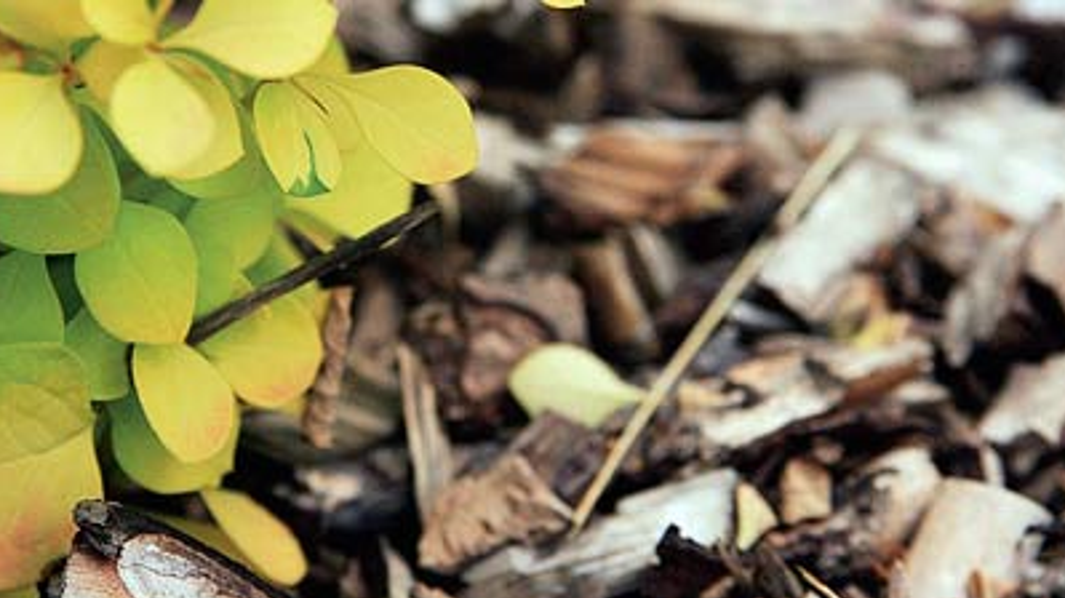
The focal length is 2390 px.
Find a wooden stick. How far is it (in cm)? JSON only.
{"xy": [719, 311], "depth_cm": 38.4}
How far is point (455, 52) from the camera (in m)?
0.428
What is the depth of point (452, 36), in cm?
42.4
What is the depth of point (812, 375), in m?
0.365
